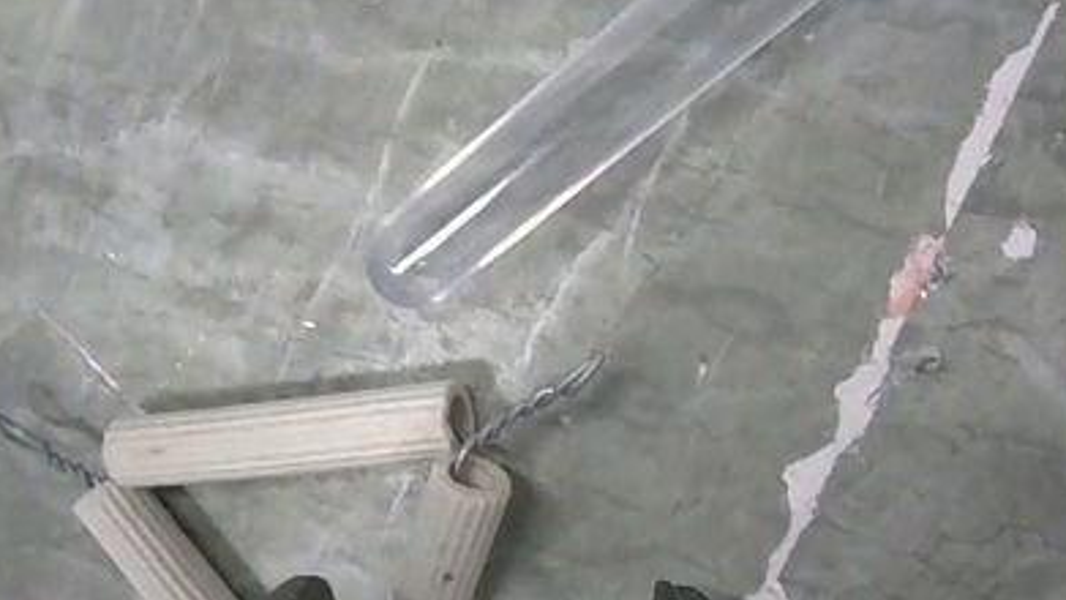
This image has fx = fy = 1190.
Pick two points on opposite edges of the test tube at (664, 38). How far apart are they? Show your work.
Actual size ≈ 1.2 cm
Edges: (636, 3), (705, 88)
Size in the image = √((705 − 636)² + (88 − 3)²) = 109 px
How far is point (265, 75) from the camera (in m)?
0.155
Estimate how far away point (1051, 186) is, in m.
0.132
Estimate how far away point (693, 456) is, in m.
0.155
